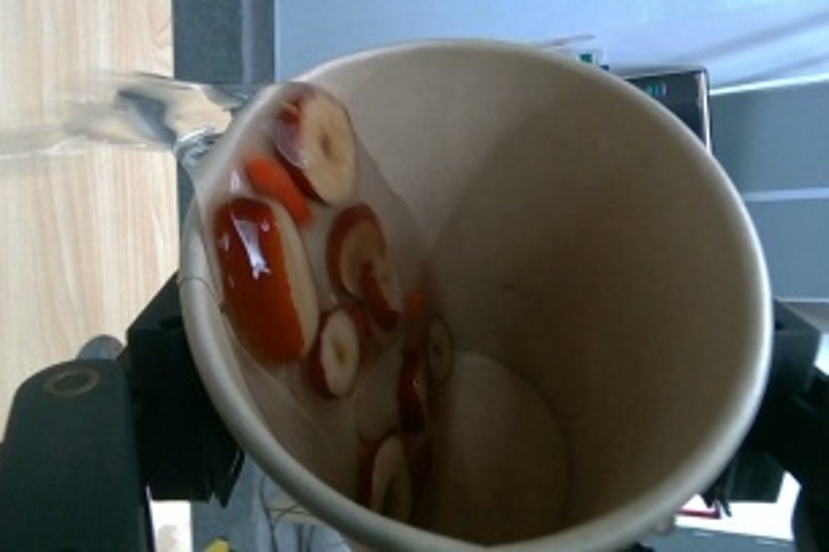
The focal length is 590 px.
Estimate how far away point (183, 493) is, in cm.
7.9
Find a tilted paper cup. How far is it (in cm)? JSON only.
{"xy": [471, 295], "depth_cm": 13.8}
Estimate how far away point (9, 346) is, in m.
0.352
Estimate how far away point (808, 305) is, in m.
1.861
